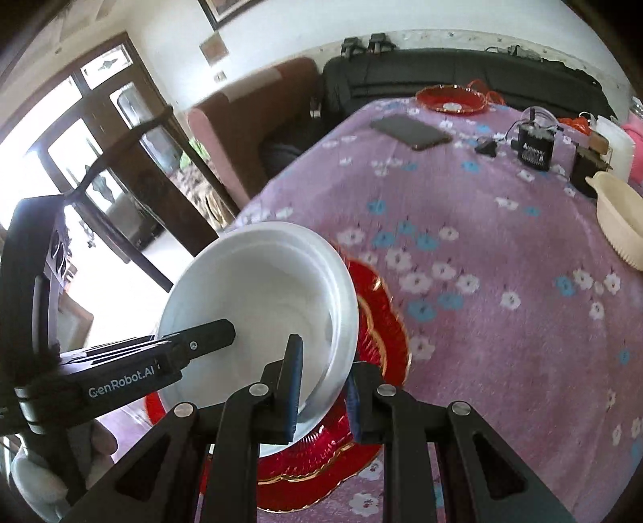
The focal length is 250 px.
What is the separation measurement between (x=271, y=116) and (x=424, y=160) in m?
1.221

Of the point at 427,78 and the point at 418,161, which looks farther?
the point at 427,78

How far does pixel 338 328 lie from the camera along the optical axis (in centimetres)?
9.9

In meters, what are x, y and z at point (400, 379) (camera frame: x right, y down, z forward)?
(0.044, 0.054, 0.119)

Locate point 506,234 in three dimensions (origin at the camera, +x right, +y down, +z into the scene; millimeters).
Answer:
(185, -43, 187)

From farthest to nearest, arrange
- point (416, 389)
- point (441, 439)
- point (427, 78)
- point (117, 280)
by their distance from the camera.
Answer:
point (117, 280)
point (427, 78)
point (416, 389)
point (441, 439)

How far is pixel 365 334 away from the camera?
0.501ft

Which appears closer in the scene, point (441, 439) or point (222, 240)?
point (441, 439)

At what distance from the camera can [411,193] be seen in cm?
25.9

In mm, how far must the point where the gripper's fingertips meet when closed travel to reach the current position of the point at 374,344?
37

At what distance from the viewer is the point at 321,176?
327 mm

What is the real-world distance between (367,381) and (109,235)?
682 millimetres

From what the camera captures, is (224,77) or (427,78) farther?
(224,77)

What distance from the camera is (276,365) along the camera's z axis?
0.314ft

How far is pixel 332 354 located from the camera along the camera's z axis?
0.095m

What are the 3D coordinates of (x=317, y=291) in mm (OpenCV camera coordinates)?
(0, 8, 144)

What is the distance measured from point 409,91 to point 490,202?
4.068ft

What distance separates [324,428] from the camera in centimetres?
12.5

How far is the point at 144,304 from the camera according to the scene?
5.321 ft

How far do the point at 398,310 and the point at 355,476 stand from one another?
12.9 centimetres

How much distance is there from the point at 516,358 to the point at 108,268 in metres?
3.553

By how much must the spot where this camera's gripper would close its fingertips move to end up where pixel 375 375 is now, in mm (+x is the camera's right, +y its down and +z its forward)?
(21, 1, -41)

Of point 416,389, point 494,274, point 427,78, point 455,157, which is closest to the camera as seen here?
point 416,389

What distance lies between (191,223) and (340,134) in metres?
0.511

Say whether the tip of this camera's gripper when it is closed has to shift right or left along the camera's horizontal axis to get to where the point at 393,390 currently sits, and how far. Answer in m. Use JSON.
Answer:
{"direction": "right", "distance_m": 0.025}

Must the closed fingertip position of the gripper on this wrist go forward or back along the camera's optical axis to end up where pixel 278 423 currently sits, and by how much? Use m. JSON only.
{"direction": "back", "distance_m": 0.063}

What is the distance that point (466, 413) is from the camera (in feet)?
0.197
